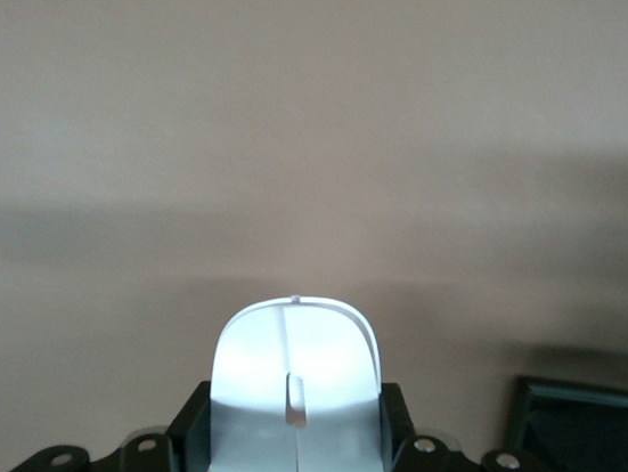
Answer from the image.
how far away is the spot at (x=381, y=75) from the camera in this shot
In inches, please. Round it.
It's 9 inches away.

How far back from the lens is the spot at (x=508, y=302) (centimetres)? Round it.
It's about 23 centimetres away.

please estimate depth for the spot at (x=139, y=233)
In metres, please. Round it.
0.23 metres, roughly.

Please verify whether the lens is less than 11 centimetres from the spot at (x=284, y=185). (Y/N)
N

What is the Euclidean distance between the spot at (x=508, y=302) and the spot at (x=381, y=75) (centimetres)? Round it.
It's about 13 centimetres.

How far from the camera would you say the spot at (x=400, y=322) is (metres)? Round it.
It's 0.23 metres away.

